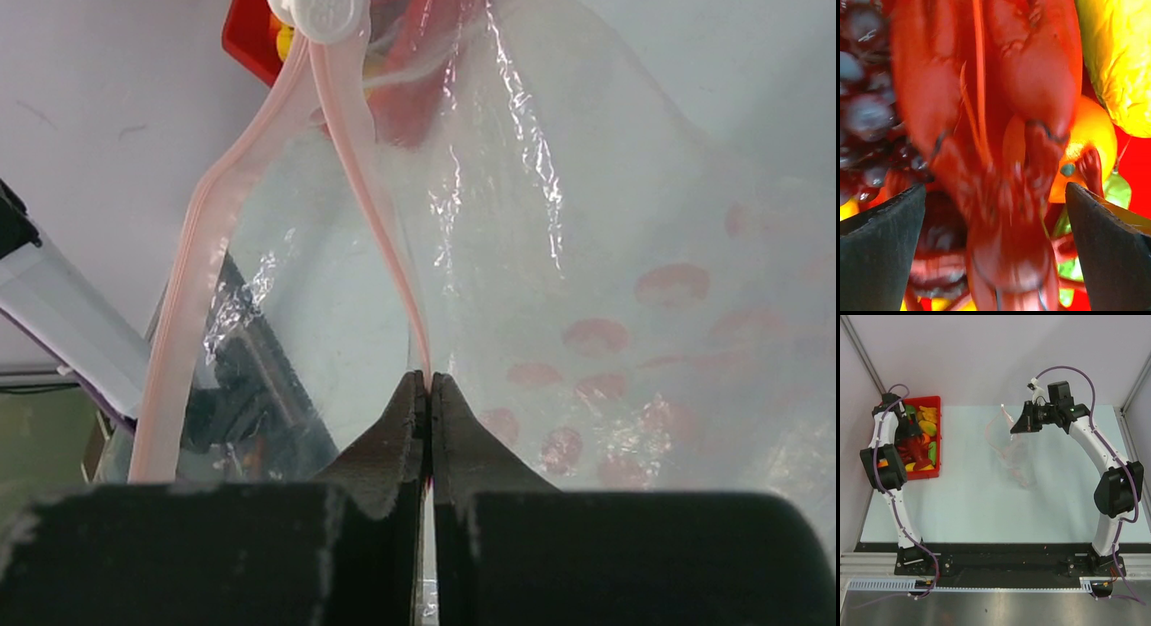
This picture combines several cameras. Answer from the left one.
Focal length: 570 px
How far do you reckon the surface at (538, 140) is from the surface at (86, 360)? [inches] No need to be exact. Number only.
16
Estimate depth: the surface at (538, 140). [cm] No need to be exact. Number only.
46
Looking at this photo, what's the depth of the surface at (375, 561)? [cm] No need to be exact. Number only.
5
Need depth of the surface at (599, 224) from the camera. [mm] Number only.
425
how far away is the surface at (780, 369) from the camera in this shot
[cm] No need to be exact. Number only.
32
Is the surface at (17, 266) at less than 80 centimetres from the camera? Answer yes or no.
yes
